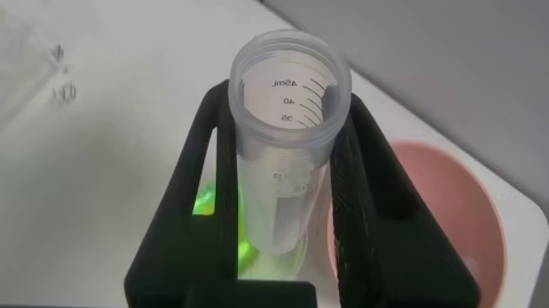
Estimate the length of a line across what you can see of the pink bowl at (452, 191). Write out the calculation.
True size ≈ 12.1 cm
Opposite edges: (428, 146), (499, 293)
Size in pixels = √((499 − 428)² + (293 − 146)²) = 163 px
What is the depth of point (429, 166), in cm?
32.2
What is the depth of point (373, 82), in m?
0.40
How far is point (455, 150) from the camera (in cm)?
39.9
